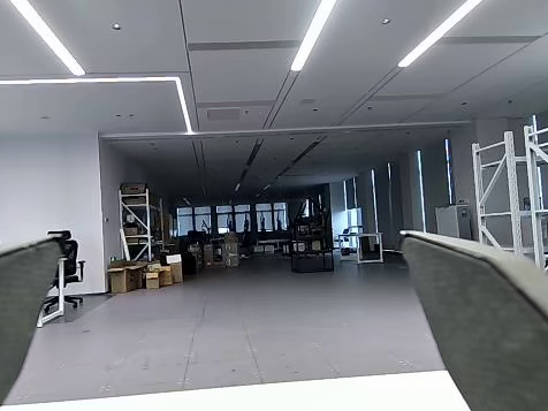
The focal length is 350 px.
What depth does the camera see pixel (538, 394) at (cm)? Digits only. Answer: 5.4
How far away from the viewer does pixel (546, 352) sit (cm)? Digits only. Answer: 5.3
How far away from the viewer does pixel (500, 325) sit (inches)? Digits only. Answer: 2.4
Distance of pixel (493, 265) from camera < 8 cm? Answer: Yep
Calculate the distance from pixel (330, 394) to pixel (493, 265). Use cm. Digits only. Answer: 45.1
